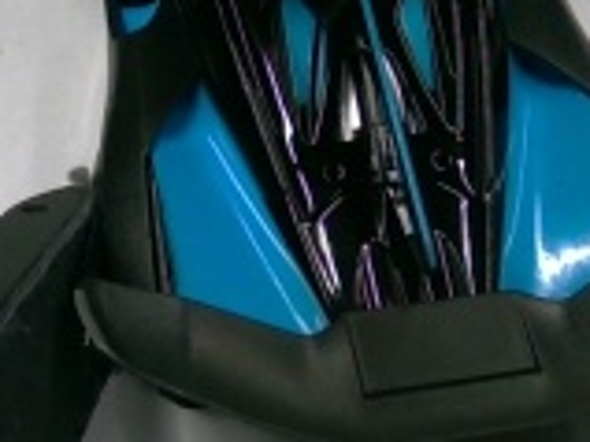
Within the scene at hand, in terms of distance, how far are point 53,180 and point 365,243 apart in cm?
6.0

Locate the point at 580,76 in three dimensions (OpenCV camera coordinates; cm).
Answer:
(3.1, -1.6, 8.5)

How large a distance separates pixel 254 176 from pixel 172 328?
21 mm

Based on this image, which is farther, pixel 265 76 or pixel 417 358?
pixel 265 76

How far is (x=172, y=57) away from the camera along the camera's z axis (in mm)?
88

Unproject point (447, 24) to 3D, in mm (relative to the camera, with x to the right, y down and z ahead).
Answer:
(17, -22, 90)

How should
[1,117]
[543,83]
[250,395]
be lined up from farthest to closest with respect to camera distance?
1. [1,117]
2. [543,83]
3. [250,395]

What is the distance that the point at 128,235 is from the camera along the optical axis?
0.079 metres

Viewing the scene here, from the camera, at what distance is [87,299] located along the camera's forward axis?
0.071 meters

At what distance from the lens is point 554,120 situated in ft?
0.274

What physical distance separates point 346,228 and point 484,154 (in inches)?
0.66

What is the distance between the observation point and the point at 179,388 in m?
0.065

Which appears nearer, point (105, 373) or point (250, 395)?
point (250, 395)

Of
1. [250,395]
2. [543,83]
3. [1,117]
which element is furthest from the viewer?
[1,117]

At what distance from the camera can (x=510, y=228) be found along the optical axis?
0.078 metres

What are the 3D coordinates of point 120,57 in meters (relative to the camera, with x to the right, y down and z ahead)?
(-0.019, -0.018, 0.088)

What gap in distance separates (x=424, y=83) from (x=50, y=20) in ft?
0.247

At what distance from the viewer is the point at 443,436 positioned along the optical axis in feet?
0.210

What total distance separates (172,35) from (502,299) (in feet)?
0.153

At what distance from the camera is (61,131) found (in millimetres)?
124

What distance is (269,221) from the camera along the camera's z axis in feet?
0.258

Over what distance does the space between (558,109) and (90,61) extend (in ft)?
0.255
